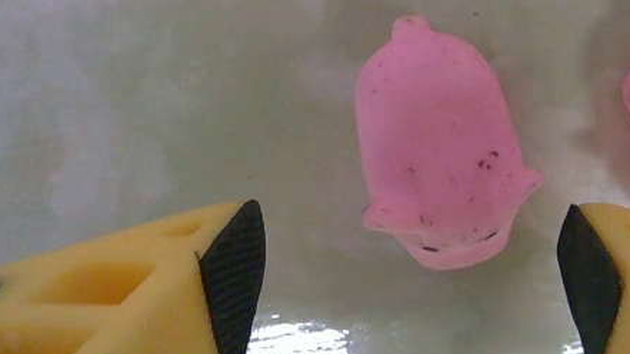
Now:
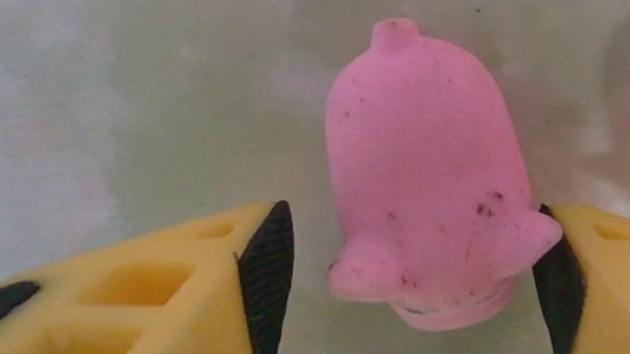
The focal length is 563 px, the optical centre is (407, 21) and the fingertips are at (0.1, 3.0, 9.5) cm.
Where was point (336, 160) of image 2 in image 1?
[365, 128]
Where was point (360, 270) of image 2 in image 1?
[388, 210]
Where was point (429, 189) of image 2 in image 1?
[441, 149]
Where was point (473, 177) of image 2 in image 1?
[475, 139]
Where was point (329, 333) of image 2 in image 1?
[353, 283]
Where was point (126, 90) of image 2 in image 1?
[185, 84]
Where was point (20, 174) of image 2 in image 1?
[96, 156]
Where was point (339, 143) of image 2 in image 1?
[367, 114]
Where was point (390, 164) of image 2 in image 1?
[410, 130]
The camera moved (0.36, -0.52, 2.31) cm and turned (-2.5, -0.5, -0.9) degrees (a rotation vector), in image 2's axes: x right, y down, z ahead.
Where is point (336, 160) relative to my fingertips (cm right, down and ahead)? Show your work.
Match in image 1: (365, 128)
Lens distortion: small
Without the rotation = (365, 128) rotated by (2.5, 0.5, 0.9) degrees = (369, 102)
Parallax in y = 102 − 160 = -58 px
Pixels from centre = 102 − 21 = 81 px
Depth = (focal length × move down − pixels from centre × move ahead) ÷ parallax = (563 × (-0.52) − 81 × 2.31) ÷ (-58) = (-292.76 − 187.11) ÷ (-58) = -479.87 ÷ (-58) = 8.3 cm
Right of the camera = (x − centre x) × depth ÷ focal length = (336 − 407) × 8.3 ÷ 563 = -1.0 cm
Down from the camera = (y − centre y) × depth ÷ focal length = (160 − 21) × 8.3 ÷ 563 = 2.0 cm
Offset = (right, down, depth) − fingertips = (-1.0, 2.0, 8.3) − (0.1, 3.0, 9.5) = (-1.1, -1.0, -1.2) cm
If I closed now, would that point be between the fingertips? maybe
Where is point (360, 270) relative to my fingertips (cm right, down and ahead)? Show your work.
Match in image 1: (388, 210)
Lens distortion: small
Without the rotation = (388, 210) rotated by (2.5, 0.5, 0.9) degrees = (390, 183)
Parallax in y = 183 − 270 = -87 px
Pixels from centre = 183 − 21 = 162 px
Depth = (focal length × move down − pixels from centre × move ahead) ÷ parallax = (563 × (-0.52) − 162 × 2.31) ÷ (-87) = (-292.76 − 374.22) ÷ (-87) = -666.98 ÷ (-87) = 7.7 cm
Right of the camera = (x − centre x) × depth ÷ focal length = (360 − 407) × 7.7 ÷ 563 = -0.6 cm
Down from the camera = (y − centre y) × depth ÷ focal length = (270 − 21) × 7.7 ÷ 563 = 3.4 cm
Offset = (right, down, depth) − fingertips = (-0.6, 3.4, 7.7) − (0.1, 3.0, 9.5) = (-0.7, 0.4, -1.8) cm
If I closed now, would that point be between the fingertips? yes
